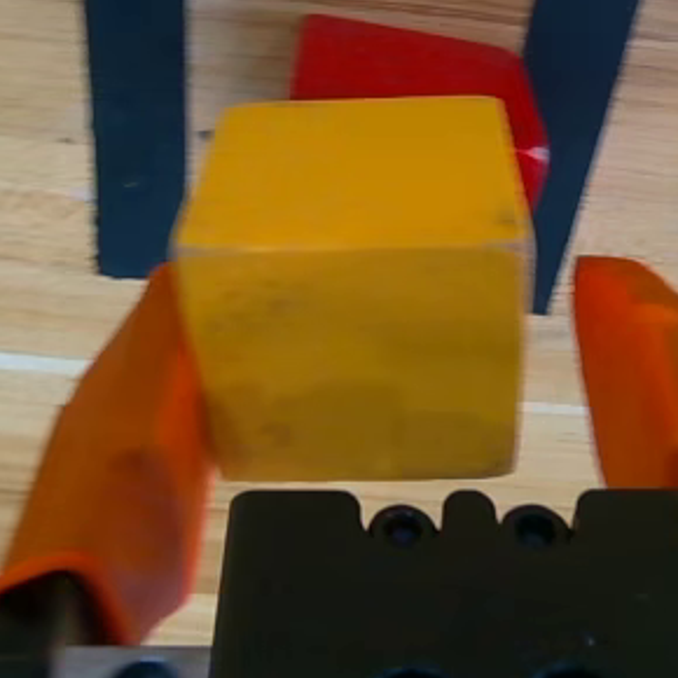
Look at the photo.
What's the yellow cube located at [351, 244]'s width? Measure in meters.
0.040 m
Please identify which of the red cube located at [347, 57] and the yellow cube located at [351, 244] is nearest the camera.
The yellow cube
